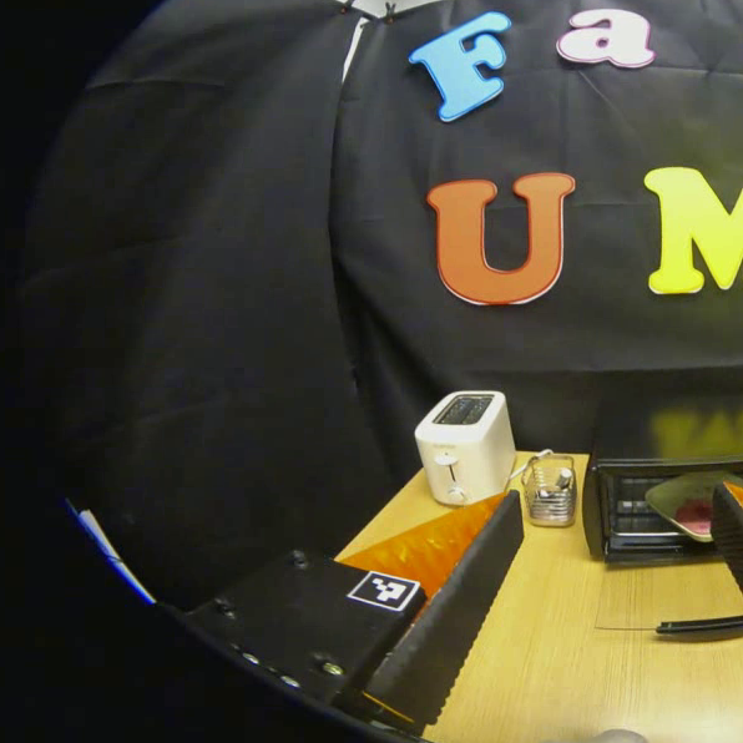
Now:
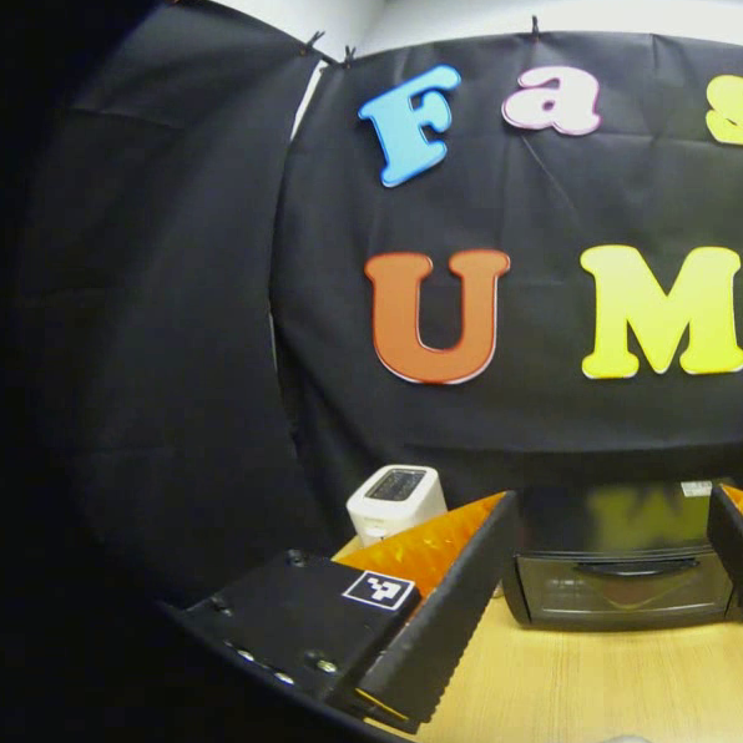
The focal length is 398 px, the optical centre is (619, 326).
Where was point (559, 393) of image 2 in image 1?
[626, 310]
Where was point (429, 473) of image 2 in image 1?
[496, 397]
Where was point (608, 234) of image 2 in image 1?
[670, 158]
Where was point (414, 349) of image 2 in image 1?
[480, 272]
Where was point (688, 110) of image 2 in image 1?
[739, 47]
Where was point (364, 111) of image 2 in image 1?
[415, 56]
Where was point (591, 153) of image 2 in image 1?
[648, 85]
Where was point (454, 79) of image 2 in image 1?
[504, 22]
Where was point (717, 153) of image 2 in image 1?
out of view
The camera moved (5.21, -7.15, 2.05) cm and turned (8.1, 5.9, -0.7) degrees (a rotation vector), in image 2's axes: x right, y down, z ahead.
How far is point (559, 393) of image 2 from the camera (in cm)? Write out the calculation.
In image 1: (626, 310)
Lens distortion: too large to triangulate
Estimated depth ≈ 74.8 cm
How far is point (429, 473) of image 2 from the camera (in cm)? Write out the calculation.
In image 1: (496, 397)
Lens distortion: too large to triangulate
Estimated depth ≈ 59.6 cm
